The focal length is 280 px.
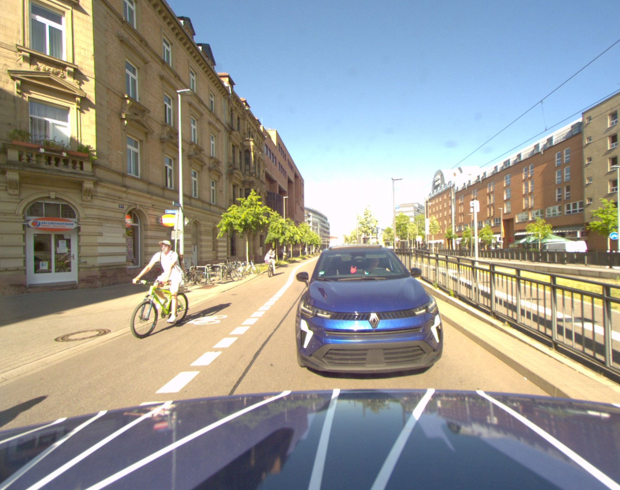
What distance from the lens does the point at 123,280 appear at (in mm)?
14157

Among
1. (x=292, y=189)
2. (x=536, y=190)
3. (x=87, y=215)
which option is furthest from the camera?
(x=292, y=189)

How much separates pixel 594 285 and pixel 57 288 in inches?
835

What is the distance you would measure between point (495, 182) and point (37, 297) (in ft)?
232

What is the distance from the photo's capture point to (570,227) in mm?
37917

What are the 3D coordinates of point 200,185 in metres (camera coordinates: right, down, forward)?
(-7.88, -4.35, 21.75)

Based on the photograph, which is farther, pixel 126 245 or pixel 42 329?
pixel 126 245

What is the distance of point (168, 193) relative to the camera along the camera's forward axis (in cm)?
1784

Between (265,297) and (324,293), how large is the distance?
22.1ft

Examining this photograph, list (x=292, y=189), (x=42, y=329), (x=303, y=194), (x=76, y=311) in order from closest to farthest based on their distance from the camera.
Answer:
(x=42, y=329), (x=76, y=311), (x=292, y=189), (x=303, y=194)

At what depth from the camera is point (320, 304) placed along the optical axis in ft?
11.1

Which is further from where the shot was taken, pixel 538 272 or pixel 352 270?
pixel 538 272

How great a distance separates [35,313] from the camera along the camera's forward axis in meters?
8.90

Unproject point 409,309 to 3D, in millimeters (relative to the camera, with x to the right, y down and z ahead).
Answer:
(1154, 733, 3056)

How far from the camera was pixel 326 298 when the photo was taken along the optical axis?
3510 mm

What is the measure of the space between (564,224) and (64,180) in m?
55.2

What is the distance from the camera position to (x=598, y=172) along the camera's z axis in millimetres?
32521

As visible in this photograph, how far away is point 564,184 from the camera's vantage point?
3881 centimetres

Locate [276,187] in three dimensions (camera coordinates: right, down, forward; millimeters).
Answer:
(-5172, -9482, 47387)

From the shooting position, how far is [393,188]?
14111 millimetres

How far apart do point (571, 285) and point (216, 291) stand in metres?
13.9

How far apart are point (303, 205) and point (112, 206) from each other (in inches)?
2520

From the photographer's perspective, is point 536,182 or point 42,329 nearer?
point 42,329
